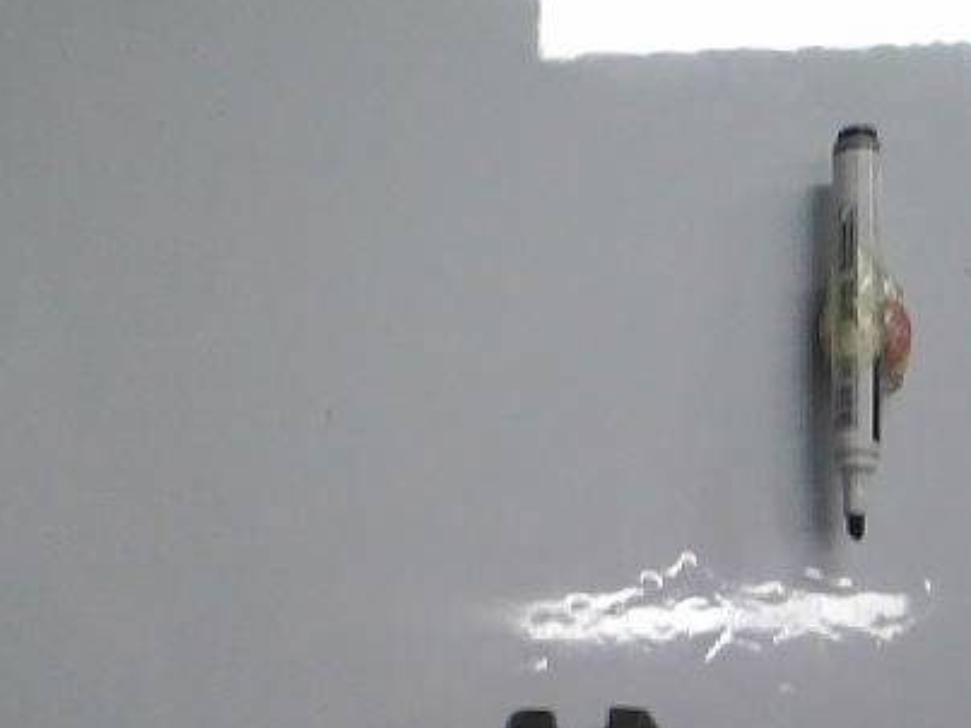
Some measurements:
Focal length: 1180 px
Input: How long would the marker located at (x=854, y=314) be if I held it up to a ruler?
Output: 13.2 cm
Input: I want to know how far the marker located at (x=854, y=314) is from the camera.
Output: 37.0 cm
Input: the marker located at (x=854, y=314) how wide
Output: 1.8 cm
